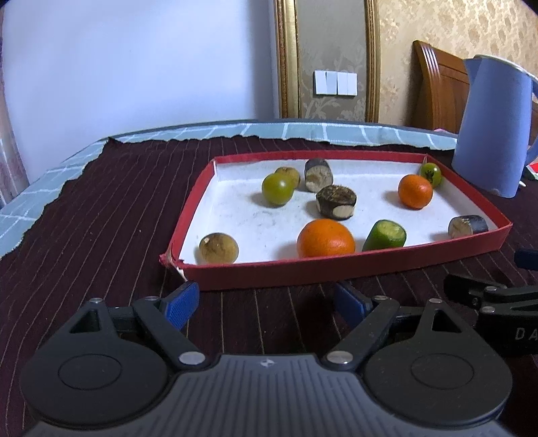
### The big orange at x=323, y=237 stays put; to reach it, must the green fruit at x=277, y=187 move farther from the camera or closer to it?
closer

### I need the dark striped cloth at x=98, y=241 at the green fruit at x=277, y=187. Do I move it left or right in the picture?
right

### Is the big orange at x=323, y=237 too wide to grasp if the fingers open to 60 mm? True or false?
false

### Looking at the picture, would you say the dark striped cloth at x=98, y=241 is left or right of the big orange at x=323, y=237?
left

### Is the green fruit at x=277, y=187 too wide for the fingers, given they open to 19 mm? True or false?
true

